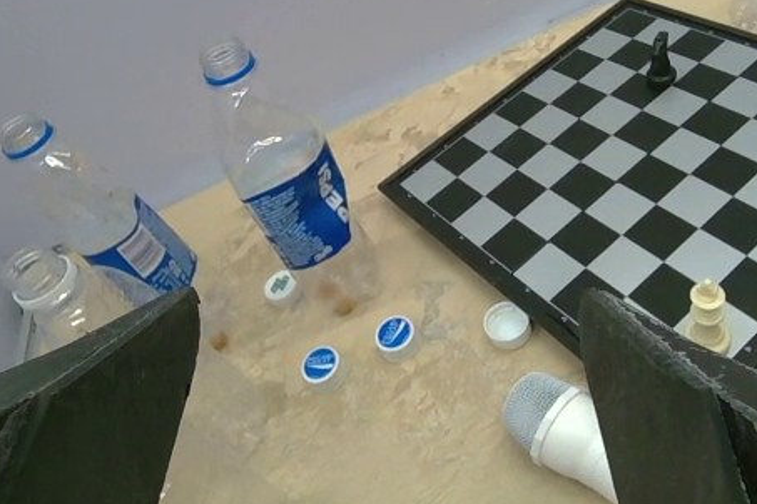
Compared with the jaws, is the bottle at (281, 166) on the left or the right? Left.
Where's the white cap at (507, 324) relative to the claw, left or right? Right.
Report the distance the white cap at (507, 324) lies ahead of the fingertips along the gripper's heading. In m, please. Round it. 0.15 metres.
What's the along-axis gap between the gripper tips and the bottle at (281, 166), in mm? 207 millimetres.
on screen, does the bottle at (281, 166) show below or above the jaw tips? Above.
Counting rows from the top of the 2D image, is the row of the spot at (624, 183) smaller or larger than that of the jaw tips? Smaller.
